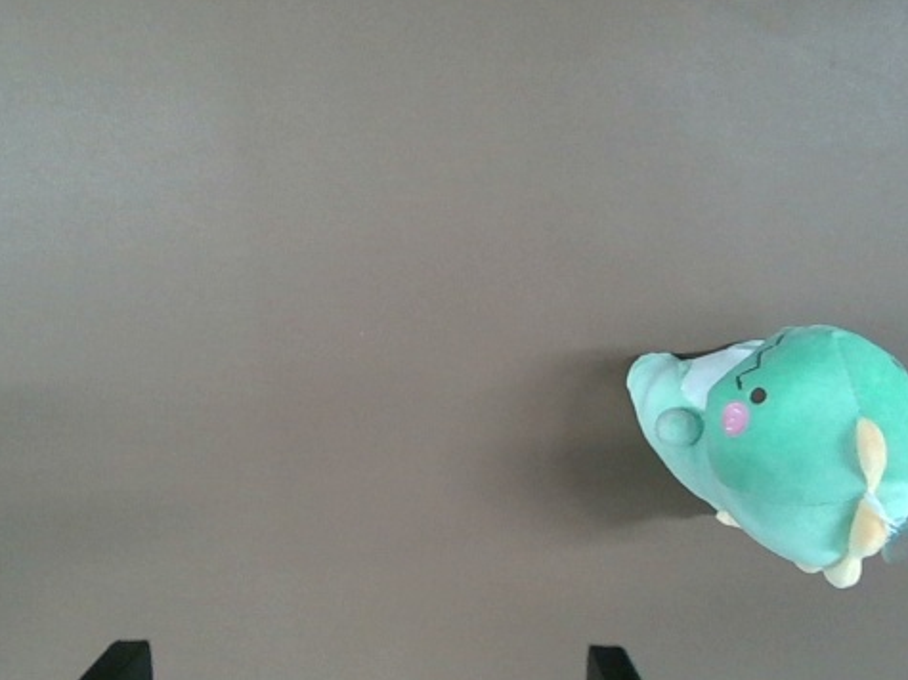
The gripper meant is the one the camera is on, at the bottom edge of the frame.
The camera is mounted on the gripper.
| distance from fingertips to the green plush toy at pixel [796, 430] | 269mm. |
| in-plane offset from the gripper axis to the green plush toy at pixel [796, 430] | Right by 189mm, up by 21mm. |
